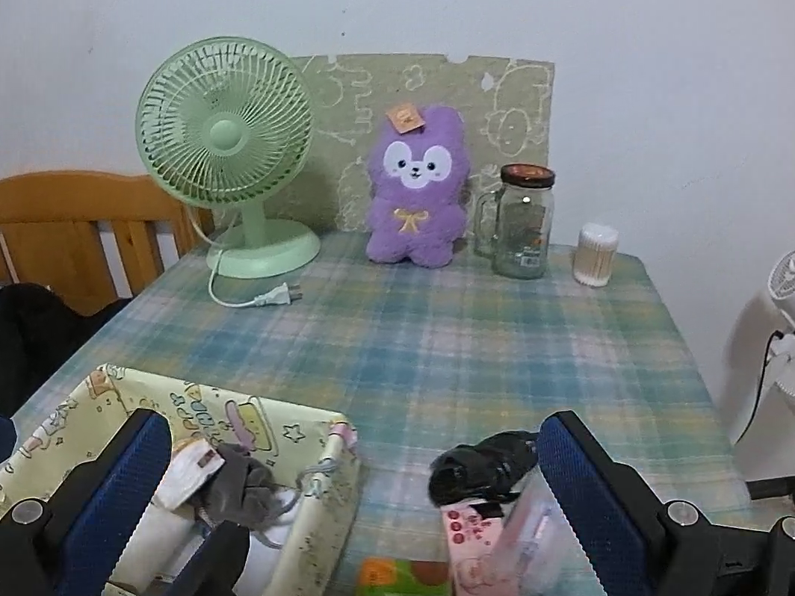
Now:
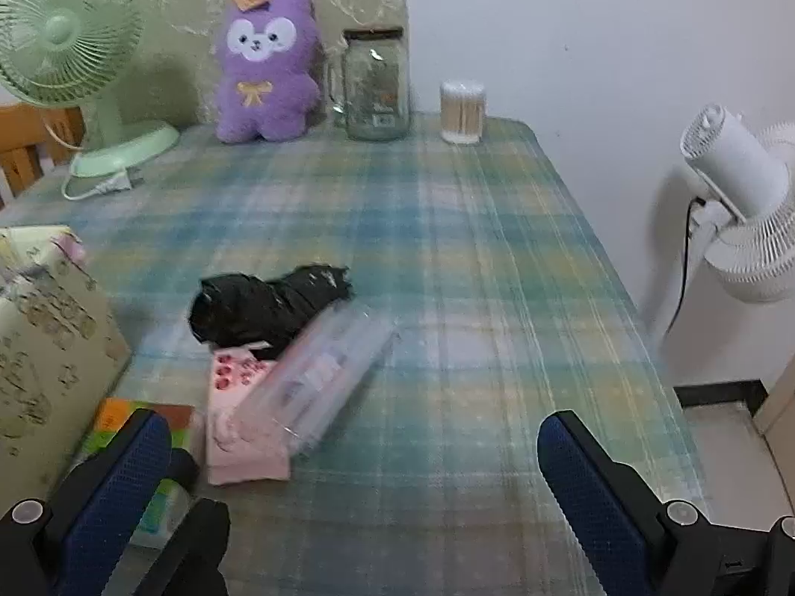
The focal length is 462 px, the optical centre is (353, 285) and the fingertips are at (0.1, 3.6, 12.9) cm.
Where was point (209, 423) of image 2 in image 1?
[454, 572]
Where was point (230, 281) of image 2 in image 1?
[471, 458]
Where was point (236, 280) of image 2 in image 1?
[473, 455]
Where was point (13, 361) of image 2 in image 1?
[315, 546]
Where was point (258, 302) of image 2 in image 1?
[490, 473]
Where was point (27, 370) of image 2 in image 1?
[320, 549]
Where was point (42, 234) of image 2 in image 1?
[308, 415]
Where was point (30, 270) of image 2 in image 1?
[328, 467]
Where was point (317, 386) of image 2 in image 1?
[545, 544]
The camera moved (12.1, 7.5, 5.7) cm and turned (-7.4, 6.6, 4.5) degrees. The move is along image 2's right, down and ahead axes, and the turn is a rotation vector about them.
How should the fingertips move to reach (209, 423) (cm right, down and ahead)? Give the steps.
Match in image 1: (454, 572)
Lens distortion: too large to triangulate
Depth by eye ≈ 22.0 cm
Right of the camera ≈ -7.4 cm
Down from the camera ≈ 7.1 cm
Offset = (right, down, depth) − fingertips = (-7.4, 7.1, 22.0) − (0.1, 3.6, 12.9) = (-7.5, 3.5, 9.1) cm
Is that point where the fingertips would close? no
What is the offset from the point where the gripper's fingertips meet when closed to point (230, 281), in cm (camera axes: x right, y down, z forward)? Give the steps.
Match in image 1: (471, 458)
Lens distortion: too large to triangulate
Depth by eye ≈ 25.1 cm
Right of the camera ≈ -6.9 cm
Down from the camera ≈ -0.3 cm
Offset = (right, down, depth) − fingertips = (-6.9, -0.3, 25.1) − (0.1, 3.6, 12.9) = (-7.0, -3.9, 12.2) cm
Is that point where the fingertips would close? no
